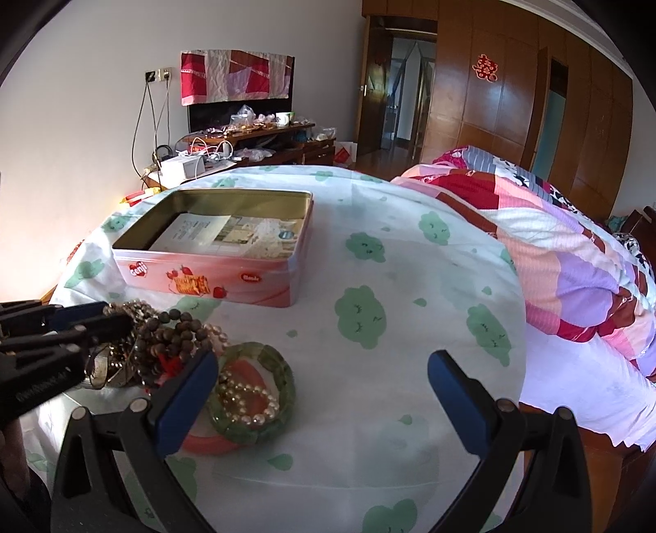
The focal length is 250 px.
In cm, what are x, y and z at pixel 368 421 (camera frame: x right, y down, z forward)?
(2.9, 8.7, 13.4)

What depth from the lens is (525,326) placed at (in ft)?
0.65

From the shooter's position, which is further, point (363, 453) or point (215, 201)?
point (215, 201)

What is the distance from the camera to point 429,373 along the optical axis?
102mm

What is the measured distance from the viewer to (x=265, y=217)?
1.076 feet

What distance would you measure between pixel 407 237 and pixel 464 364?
193 mm

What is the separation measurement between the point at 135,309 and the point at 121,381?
0.06m

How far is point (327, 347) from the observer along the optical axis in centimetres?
18.2

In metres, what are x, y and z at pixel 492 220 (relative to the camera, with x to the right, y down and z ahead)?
(0.438, -0.149, 0.517)

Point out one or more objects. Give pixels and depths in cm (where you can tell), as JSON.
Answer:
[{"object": "pearl bracelet", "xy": [250, 402]}, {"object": "pink bangle", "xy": [205, 443]}, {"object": "white tablecloth", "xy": [390, 294], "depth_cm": 22.8}, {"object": "green bangle", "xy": [283, 386]}, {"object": "patchwork quilt", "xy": [574, 253]}]

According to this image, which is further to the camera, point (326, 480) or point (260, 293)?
point (260, 293)

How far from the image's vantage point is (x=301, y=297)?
22.4 cm

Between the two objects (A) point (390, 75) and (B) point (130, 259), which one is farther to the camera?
(A) point (390, 75)

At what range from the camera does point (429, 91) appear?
2.68m

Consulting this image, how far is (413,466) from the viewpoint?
0.11m

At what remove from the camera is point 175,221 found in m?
0.30

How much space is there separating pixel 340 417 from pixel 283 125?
1692 mm

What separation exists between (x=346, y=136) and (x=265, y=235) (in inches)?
119.58
